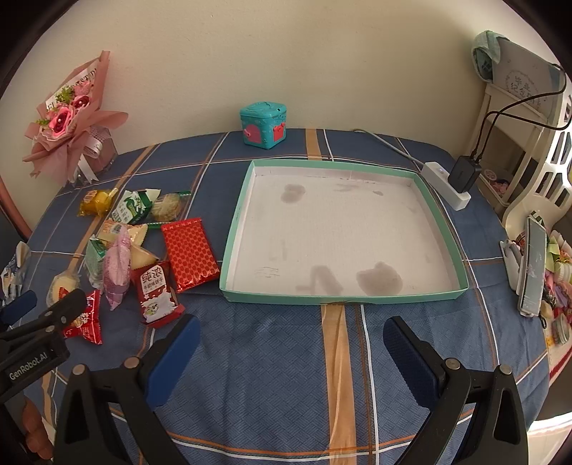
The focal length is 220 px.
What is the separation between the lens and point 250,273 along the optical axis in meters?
0.250

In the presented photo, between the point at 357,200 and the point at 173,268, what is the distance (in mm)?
275

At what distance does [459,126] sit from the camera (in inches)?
16.58

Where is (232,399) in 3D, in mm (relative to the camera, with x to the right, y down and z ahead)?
(-54, 140, 170)

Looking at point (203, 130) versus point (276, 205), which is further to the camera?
point (203, 130)

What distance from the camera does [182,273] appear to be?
227 mm

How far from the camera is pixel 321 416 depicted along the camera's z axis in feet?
0.528

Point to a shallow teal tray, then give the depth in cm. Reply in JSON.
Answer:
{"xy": [438, 229], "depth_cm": 27.8}

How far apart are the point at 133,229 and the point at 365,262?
32.1 cm

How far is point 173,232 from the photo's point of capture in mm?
261

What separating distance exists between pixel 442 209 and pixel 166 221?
0.465m

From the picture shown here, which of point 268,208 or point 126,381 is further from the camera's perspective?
point 268,208

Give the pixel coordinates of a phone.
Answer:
(532, 264)

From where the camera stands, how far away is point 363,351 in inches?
7.81

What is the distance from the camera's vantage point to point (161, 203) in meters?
0.299

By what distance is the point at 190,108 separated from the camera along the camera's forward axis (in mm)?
424

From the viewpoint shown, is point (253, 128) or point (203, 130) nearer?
point (253, 128)

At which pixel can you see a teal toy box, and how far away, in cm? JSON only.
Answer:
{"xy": [264, 123], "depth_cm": 36.8}

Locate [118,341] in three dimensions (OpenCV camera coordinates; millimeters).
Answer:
(-209, 109, 191)

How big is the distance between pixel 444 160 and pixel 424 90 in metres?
0.197
